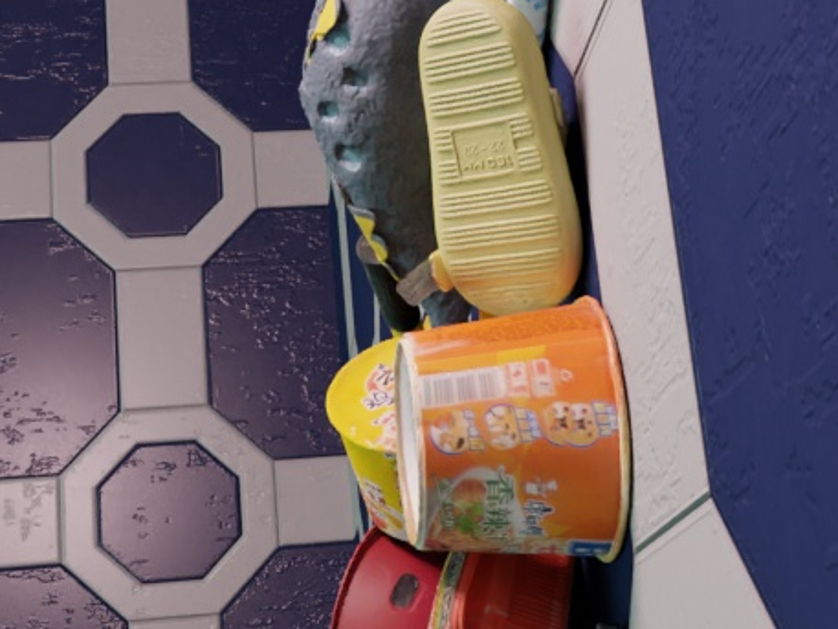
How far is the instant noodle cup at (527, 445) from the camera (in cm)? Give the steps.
Endpoints: (577, 298), (575, 557)
Actual size ≈ 14.5 cm
Apparent size = √((577 − 575)² + (557 − 298)²) = 259 px
Focal length ≈ 1680 px
Distance from the camera = focal length × actual size / apparent size = 1680 × 14.5 / 259 = 94.1 cm
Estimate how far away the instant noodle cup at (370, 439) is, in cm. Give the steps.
Endpoints: (389, 337), (396, 539)
Actual size ≈ 15.2 cm
Apparent size = √((396 − 389)² + (539 − 337)²) = 202 px
Distance from the camera = focal length × actual size / apparent size = 1680 × 15.2 / 202 = 126.4 cm
